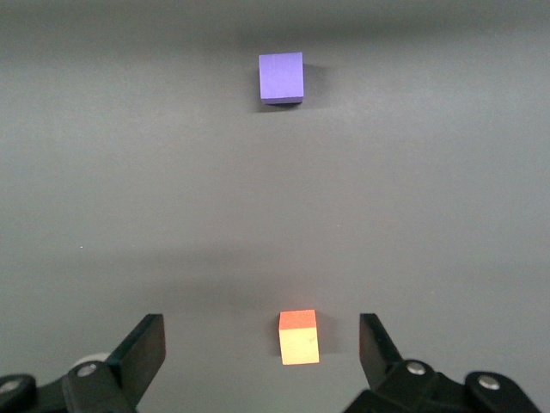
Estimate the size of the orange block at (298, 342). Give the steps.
Real size ≈ 8.5 cm
Endpoints: (296, 310), (300, 363)
Size in pixels = sqrt((300 - 296)^2 + (363 - 310)^2) = 53 px
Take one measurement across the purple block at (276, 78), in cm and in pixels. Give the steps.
Real size ≈ 6.1 cm
Endpoints: (259, 79), (302, 77)
Size in pixels = sqrt((302 - 259)^2 + (79 - 77)^2) = 43 px
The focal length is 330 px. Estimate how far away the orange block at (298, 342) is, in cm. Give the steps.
Depth = focal length * real size / size in pixels = 330 * 8.5 / 53 = 52.9 cm
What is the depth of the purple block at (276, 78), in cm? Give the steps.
Depth = focal length * real size / size in pixels = 330 * 6.1 / 43 = 46.8 cm
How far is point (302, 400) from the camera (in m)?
0.618
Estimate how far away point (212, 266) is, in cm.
58.3
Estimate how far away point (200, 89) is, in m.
0.534
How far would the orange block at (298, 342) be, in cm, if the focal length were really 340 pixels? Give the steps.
Depth = focal length * real size / size in pixels = 340 * 8.5 / 53 = 54.5 cm
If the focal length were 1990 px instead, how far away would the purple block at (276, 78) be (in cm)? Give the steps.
Depth = focal length * real size / size in pixels = 1990 * 6.1 / 43 = 282.3 cm
